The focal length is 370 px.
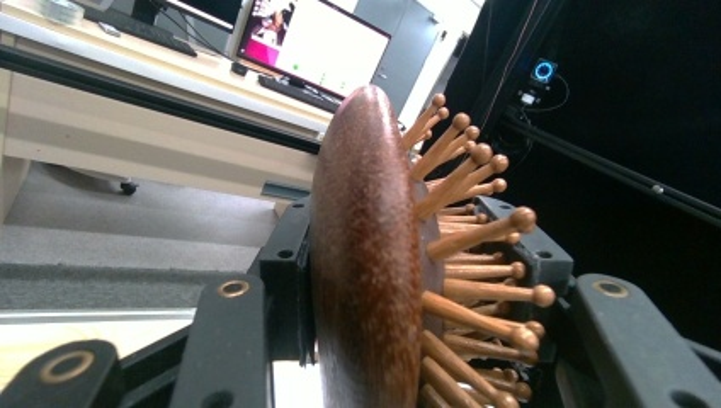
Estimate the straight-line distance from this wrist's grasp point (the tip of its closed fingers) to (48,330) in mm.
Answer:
452

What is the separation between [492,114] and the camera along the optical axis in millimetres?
1370

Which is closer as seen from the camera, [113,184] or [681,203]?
[681,203]

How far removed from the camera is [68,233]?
4.436 ft

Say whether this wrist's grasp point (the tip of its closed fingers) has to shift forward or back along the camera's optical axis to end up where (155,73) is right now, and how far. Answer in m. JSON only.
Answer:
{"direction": "forward", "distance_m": 0.974}

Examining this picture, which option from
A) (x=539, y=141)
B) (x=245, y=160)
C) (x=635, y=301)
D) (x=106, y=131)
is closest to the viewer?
(x=635, y=301)

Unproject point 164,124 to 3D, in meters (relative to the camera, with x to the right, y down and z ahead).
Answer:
(-0.657, -0.263, 1.222)

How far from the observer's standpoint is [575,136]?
1238 millimetres

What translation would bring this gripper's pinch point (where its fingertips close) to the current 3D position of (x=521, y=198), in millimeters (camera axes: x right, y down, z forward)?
(604, -30, 1302)

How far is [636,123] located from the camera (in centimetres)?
109.0

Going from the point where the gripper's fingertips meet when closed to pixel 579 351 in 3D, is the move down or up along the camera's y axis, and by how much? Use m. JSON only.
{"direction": "down", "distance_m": 0.021}

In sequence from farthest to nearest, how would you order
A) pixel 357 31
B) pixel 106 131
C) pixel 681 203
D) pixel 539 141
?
pixel 357 31 → pixel 539 141 → pixel 106 131 → pixel 681 203

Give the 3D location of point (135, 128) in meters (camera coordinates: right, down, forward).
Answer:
(-0.736, -0.246, 1.191)

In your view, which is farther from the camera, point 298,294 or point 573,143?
point 573,143

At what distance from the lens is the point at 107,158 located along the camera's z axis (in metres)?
1.21

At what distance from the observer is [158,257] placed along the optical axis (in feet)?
4.77

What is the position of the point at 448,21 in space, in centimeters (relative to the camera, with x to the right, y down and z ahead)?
(116.5, -246.2, 494.7)

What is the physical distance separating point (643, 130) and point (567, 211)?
32.8cm

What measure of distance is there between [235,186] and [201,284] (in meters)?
0.41

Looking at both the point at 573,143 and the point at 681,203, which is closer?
the point at 681,203

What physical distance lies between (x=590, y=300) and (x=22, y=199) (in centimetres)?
189.6

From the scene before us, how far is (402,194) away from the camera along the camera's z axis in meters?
0.07

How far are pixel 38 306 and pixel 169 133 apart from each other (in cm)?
64.1

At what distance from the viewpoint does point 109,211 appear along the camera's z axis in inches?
61.31

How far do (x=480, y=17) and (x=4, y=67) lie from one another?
125.5 centimetres

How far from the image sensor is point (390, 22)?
15.356ft

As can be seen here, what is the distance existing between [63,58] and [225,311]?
1.26 meters
